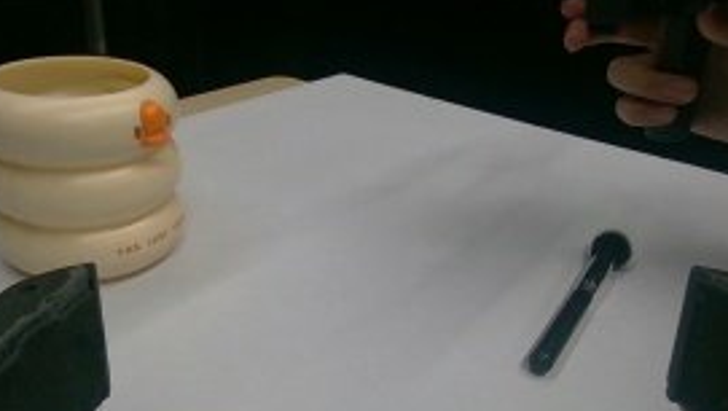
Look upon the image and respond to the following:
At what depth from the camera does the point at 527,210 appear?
0.44 metres

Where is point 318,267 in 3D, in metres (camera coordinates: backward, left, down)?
(-0.344, 0.027, 0.037)

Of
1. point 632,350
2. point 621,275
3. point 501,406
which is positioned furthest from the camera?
point 621,275

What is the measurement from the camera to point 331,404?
0.25 meters

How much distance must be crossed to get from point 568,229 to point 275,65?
1169 millimetres

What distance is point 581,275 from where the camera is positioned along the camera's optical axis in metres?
0.36

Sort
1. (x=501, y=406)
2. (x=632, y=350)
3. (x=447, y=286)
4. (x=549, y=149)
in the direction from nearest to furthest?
(x=501, y=406), (x=632, y=350), (x=447, y=286), (x=549, y=149)

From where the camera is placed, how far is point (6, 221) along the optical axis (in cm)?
29.0

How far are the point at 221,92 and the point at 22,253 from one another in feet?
1.41

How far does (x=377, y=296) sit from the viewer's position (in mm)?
323

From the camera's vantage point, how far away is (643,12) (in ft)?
0.85

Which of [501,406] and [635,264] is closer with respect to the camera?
[501,406]

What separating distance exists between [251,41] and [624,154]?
1.14m

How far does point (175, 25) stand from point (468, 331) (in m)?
1.96

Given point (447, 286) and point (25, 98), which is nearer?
point (25, 98)

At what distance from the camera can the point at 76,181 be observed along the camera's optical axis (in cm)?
27.4

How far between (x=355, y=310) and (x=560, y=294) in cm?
12.6

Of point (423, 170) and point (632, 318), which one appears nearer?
point (632, 318)

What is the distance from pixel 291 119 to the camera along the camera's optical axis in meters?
0.57

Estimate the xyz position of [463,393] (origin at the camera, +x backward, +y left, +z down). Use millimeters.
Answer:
(-264, -45, 86)

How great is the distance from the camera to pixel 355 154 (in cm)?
50.5

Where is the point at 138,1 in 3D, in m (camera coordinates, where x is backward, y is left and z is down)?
(-1.895, 0.730, -0.657)

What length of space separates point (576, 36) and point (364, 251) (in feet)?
0.58
